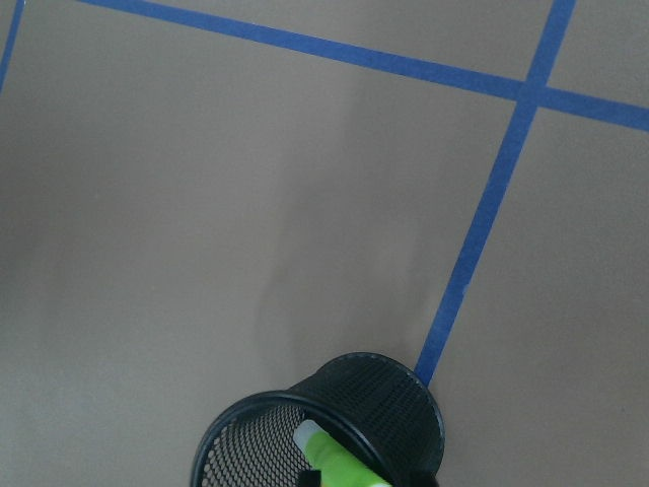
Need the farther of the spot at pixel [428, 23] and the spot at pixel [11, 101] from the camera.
the spot at pixel [11, 101]
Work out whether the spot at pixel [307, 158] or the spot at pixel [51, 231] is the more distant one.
the spot at pixel [51, 231]
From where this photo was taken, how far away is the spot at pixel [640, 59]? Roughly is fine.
approximately 8 inches
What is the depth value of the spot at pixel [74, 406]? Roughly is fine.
approximately 14 inches
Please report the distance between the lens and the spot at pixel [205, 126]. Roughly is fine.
approximately 12 inches
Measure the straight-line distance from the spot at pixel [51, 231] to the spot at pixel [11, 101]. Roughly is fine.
approximately 5 inches
